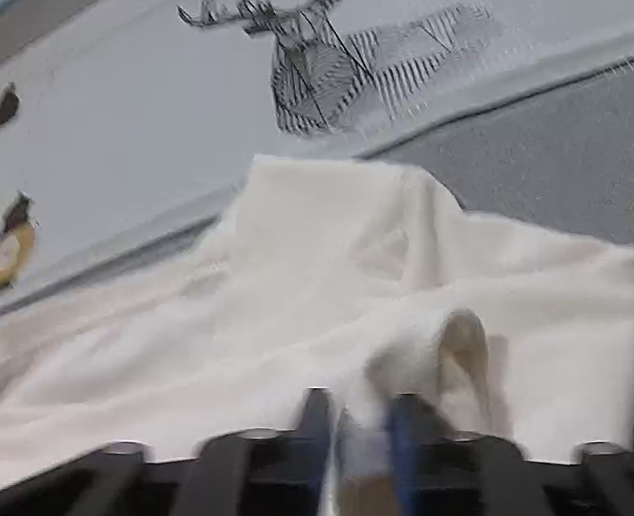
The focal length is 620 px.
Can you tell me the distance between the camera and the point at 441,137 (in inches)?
10.46

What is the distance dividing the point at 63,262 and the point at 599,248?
0.942ft

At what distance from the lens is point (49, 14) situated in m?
0.573

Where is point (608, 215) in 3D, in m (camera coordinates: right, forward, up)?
(0.107, 0.213, 0.016)

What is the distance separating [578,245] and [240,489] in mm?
167

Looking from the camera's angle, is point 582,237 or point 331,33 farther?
point 331,33

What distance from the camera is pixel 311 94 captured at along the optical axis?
31.9 cm

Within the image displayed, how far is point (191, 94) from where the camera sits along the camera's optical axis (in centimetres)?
36.8

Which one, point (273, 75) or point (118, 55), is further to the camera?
point (118, 55)

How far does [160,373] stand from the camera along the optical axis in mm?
266

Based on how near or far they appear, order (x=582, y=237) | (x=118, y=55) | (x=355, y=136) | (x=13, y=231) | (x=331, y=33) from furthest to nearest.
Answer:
(x=118, y=55)
(x=13, y=231)
(x=331, y=33)
(x=355, y=136)
(x=582, y=237)

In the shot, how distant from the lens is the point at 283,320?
24.4 cm

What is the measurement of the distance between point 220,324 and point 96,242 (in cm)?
12.0

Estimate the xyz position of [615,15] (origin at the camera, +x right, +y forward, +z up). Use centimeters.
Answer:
(13.9, 25.7, 11.6)

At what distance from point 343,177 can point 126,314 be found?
0.125m

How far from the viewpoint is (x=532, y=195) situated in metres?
0.232

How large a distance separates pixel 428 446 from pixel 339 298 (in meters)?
0.140

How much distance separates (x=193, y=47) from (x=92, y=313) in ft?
0.642

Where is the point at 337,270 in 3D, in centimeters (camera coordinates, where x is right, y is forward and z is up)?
(0.8, 24.3, -0.5)

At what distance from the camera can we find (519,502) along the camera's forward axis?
74 millimetres

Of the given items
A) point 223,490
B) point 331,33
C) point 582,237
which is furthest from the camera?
point 331,33

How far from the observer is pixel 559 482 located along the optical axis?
8.0cm

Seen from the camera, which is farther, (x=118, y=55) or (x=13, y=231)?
(x=118, y=55)
